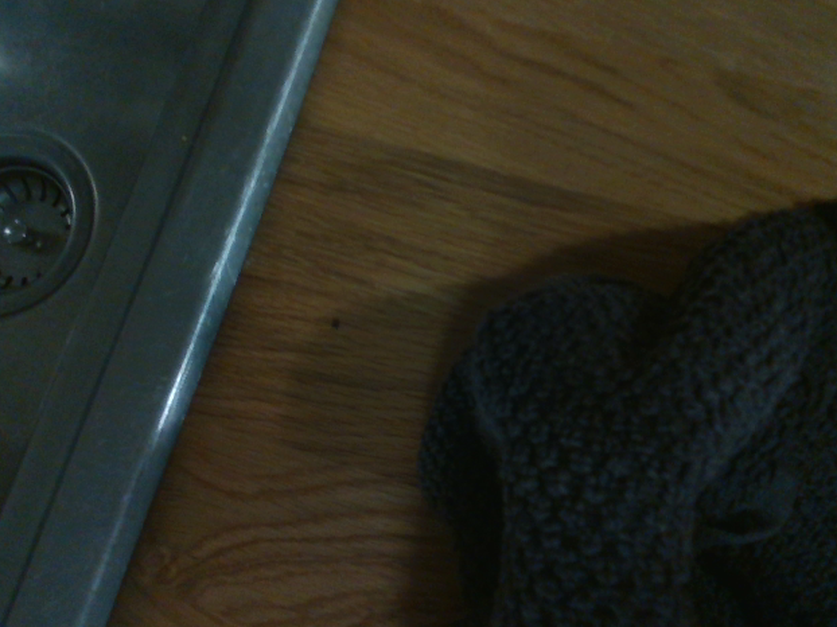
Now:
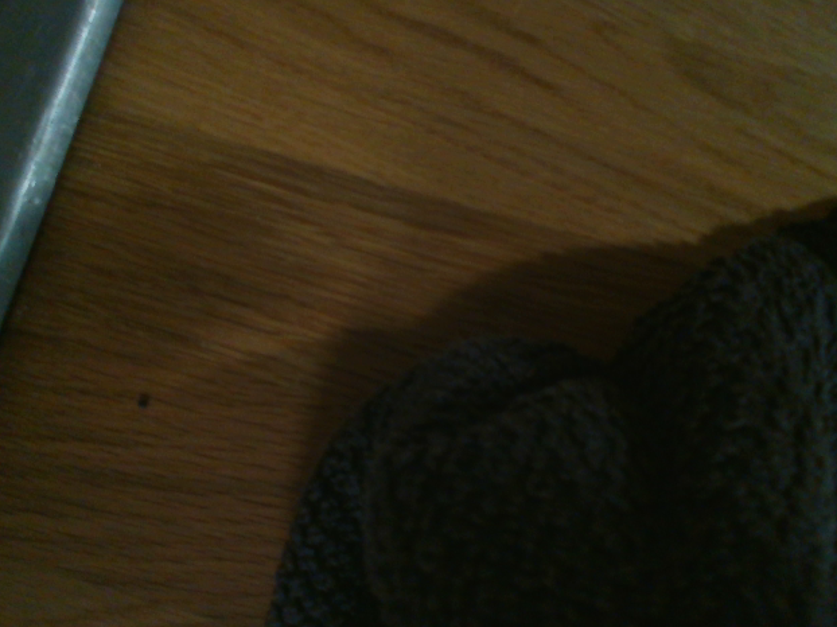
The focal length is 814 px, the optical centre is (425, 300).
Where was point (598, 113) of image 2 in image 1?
[663, 122]
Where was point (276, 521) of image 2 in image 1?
[428, 410]
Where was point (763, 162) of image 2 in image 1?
[788, 156]
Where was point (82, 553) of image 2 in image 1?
[291, 430]
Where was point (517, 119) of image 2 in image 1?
[603, 126]
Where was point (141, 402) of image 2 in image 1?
[334, 325]
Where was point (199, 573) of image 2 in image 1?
[373, 445]
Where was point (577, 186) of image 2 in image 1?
[648, 174]
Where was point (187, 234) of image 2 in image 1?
[365, 209]
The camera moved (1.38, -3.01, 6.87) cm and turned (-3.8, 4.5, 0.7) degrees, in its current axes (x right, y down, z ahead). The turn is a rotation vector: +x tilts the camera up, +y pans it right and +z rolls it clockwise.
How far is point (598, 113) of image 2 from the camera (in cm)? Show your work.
In image 1: (663, 122)
Lens distortion: small
Without the rotation = (663, 122) rotated by (3.8, -4.5, -0.7) degrees = (596, 66)
Shift in y = 66 - 113 = -47 px
Pixels from centre = 66 - 300 = -234 px
Depth = (focal length × move down - pixels from centre × move ahead) / shift = (814 × (-3.01) - (-234) × 6.87) / (-47) = (-2450.14 - (-1607.58)) / (-47) = -842.56 / (-47) = 17.9 cm
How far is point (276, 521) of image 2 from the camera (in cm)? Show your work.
In image 1: (428, 410)
Lens distortion: small
Without the rotation = (428, 410) rotated by (3.8, -4.5, -0.7) degrees = (365, 356)
Shift in y = 356 - 521 = -165 px
Pixels from centre = 356 - 300 = 56 px
Depth = (focal length × move down - pixels from centre × move ahead) / shift = (814 × (-3.01) - 56 × 6.87) / (-165) = (-2450.14 - 384.72) / (-165) = -2834.86 / (-165) = 17.2 cm
